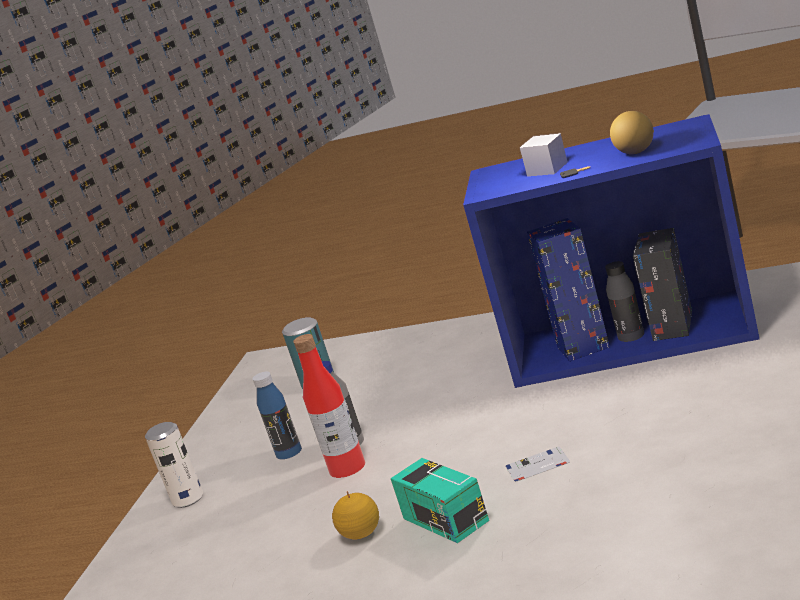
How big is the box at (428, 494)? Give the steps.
Real size ≈ 14.7 cm
Edges: (392, 478), (488, 520)
Apparent size = √((488 − 392)² + (520 − 478)²) = 105 px
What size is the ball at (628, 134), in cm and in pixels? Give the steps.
Real size ≈ 6.4 cm
Edges: (616, 147), (647, 117)
Apparent size = √((647 − 616)² + (147 − 117)²) = 43 px
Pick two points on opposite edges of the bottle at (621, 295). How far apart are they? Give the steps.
Real size ≈ 13.7 cm
Edges: (613, 262), (632, 340)
Apparent size = √((632 − 613)² + (340 − 262)²) = 80 px
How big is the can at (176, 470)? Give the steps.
Real size ≈ 14.2 cm
Edges: (158, 424), (190, 505)
Apparent size = √((190 − 158)² + (505 − 424)²) = 87 px
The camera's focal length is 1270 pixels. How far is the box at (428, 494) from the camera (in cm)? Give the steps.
Distance from the camera = focal length × real size ÷ apparent size = 1270 × 14.7 ÷ 105 = 177.8 cm
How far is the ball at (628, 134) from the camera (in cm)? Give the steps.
Distance from the camera = focal length × real size ÷ apparent size = 1270 × 6.4 ÷ 43 = 189.0 cm
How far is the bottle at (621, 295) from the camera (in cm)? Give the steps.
Distance from the camera = focal length × real size ÷ apparent size = 1270 × 13.7 ÷ 80 = 217.5 cm
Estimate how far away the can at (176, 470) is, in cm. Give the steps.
Distance from the camera = focal length × real size ÷ apparent size = 1270 × 14.2 ÷ 87 = 207.3 cm
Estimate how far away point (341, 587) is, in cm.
170.5
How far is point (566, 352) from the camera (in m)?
2.095
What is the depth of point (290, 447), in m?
2.093
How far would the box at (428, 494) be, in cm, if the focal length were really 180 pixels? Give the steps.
Distance from the camera = focal length × real size ÷ apparent size = 180 × 14.7 ÷ 105 = 25.2 cm
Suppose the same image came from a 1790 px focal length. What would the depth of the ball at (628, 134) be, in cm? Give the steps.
Distance from the camera = focal length × real size ÷ apparent size = 1790 × 6.4 ÷ 43 = 266.4 cm
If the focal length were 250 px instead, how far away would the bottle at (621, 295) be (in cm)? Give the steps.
Distance from the camera = focal length × real size ÷ apparent size = 250 × 13.7 ÷ 80 = 42.8 cm
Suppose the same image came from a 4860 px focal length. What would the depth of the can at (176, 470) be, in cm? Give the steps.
Distance from the camera = focal length × real size ÷ apparent size = 4860 × 14.2 ÷ 87 = 793.2 cm
